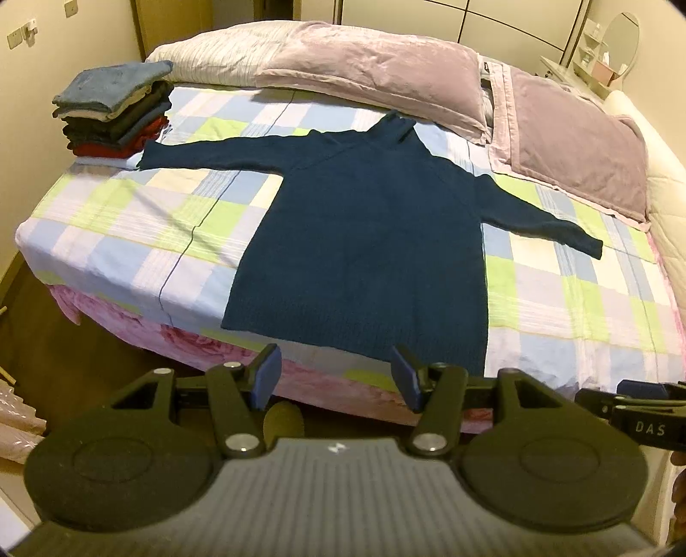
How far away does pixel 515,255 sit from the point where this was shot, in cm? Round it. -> about 63 cm
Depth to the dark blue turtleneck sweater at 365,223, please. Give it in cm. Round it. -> about 63 cm
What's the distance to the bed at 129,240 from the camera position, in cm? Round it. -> about 56 cm
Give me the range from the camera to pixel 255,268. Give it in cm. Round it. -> about 55 cm
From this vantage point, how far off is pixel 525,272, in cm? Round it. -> about 61 cm
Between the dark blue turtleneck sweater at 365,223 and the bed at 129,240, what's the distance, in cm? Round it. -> about 49 cm
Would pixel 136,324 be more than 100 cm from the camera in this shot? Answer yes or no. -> no
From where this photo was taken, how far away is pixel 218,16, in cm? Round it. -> about 191 cm
